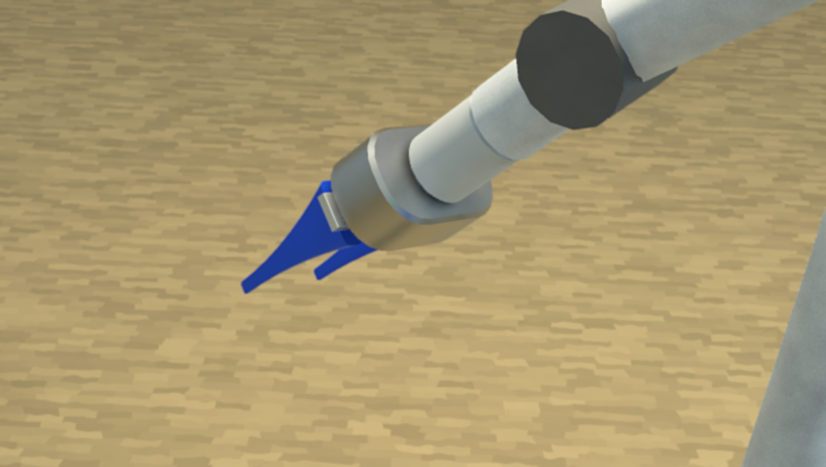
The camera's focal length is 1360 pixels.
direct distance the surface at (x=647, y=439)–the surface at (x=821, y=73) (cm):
78.3
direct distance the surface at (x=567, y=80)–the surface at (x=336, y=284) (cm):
59.1
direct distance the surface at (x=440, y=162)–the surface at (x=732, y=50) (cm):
108.9
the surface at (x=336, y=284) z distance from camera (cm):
120.1
